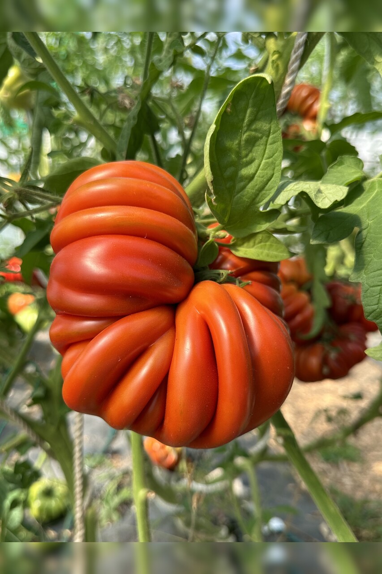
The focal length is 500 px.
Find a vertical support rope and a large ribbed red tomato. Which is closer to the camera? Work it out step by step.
Vertical support rope: pixel (79, 478), depth: about 33.6 cm
Large ribbed red tomato: pixel (155, 317), depth: about 23.4 cm
Compare the depths: 23.4 < 33.6
Closer to the camera: large ribbed red tomato
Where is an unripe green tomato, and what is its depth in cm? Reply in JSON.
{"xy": [48, 499], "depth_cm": 72.5}
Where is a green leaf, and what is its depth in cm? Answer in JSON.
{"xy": [243, 156], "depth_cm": 23.1}
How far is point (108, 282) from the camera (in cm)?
22.4
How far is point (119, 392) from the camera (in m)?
0.23
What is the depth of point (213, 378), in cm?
22.7
